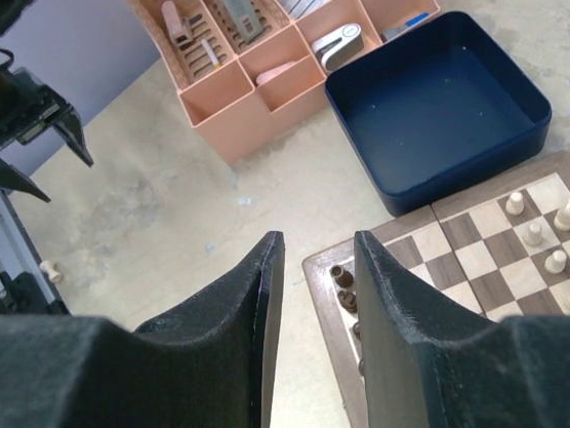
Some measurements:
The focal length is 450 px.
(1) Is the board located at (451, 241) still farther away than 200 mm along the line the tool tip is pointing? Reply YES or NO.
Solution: NO
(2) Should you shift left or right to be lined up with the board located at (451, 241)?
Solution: The answer is right.
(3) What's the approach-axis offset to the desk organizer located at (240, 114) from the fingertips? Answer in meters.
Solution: 0.311 m.
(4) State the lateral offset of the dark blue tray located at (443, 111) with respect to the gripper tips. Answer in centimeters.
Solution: Should be 14.2 cm right.
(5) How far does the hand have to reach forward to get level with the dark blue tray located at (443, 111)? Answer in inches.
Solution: I'd say 12.5 in.
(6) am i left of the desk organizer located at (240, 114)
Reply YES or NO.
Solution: NO
